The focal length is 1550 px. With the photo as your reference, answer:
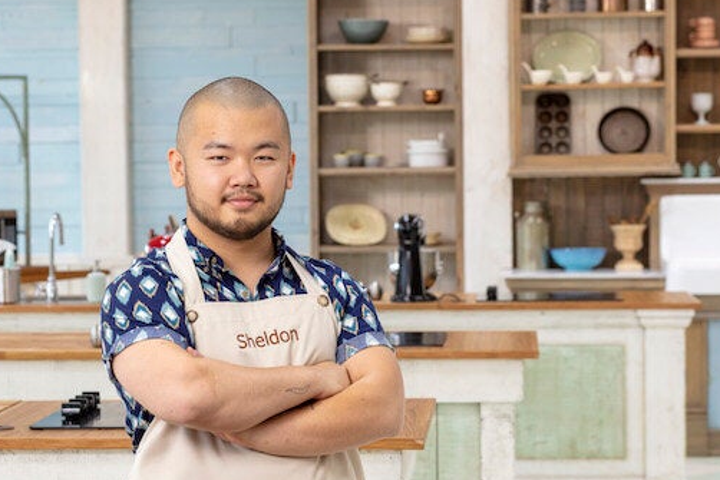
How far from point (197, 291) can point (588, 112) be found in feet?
19.7

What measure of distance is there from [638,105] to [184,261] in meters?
6.00

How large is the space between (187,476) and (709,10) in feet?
21.5

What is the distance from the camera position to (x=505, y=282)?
7.76m

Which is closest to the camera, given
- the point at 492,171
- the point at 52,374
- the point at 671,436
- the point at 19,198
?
the point at 52,374

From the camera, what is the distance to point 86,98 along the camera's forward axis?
29.9ft

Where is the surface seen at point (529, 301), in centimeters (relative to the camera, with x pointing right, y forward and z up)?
(65, 594, -24)

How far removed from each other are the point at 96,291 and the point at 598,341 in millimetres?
1973

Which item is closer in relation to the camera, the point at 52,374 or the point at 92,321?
the point at 52,374

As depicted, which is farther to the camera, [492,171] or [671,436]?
[492,171]

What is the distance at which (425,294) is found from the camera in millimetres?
5954

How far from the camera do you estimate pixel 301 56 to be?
30.0ft

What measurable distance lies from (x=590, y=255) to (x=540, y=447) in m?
1.99

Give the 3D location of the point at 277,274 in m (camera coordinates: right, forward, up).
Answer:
(-0.11, 2.15, -0.05)

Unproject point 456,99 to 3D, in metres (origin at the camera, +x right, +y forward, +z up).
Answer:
(0.51, 8.11, 0.74)

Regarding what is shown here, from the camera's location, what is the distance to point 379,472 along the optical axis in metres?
3.12

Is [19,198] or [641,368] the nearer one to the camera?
[641,368]

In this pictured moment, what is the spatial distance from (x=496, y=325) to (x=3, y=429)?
10.2ft

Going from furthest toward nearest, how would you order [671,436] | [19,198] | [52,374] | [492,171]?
[19,198]
[492,171]
[671,436]
[52,374]

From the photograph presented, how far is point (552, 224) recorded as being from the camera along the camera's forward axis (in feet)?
26.6

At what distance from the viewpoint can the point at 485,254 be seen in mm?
7902

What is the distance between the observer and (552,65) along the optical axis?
7.87m

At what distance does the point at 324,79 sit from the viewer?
8.22 meters
